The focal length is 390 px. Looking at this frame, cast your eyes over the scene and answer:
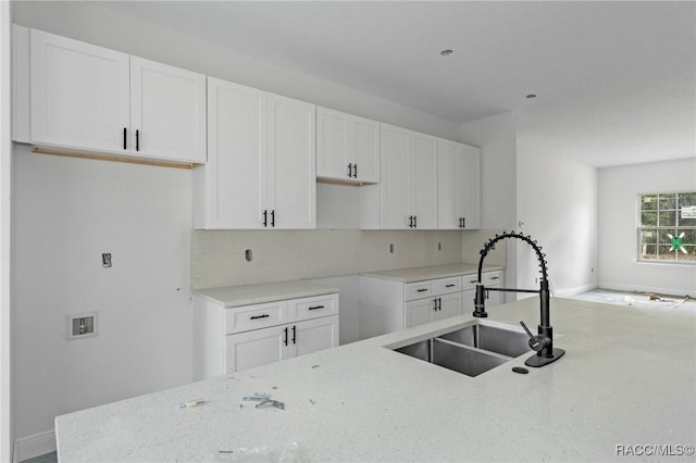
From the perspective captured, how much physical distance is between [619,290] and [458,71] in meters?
7.45

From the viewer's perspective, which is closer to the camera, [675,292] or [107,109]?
[107,109]

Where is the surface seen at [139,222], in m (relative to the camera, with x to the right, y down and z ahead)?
(-1.43, -0.06, 2.68)

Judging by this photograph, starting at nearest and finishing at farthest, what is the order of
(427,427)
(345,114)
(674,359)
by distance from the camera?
(427,427), (674,359), (345,114)

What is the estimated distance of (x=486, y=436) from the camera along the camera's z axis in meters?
0.91

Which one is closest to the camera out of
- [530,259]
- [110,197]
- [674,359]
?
[674,359]

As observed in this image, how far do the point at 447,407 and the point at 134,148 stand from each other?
2229 mm

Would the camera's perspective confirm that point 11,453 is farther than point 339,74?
No

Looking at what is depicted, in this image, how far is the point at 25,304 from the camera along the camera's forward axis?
226 centimetres

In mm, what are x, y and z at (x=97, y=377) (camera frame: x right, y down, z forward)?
(-1613, 941, 2506)

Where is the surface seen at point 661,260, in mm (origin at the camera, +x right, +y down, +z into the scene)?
(6450, 592, 8008)

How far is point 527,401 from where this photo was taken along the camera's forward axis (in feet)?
3.58

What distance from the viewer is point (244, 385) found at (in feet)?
3.94

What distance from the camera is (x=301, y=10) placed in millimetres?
2537

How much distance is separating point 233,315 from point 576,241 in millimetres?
7698

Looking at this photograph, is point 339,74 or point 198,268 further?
point 339,74

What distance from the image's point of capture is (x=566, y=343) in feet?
5.28

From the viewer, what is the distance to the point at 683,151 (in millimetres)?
6938

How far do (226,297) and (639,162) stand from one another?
8885 millimetres

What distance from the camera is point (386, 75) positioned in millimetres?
3619

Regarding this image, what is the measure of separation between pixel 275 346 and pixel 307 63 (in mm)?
2356

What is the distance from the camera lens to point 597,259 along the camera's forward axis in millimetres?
8844

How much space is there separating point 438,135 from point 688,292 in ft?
21.2
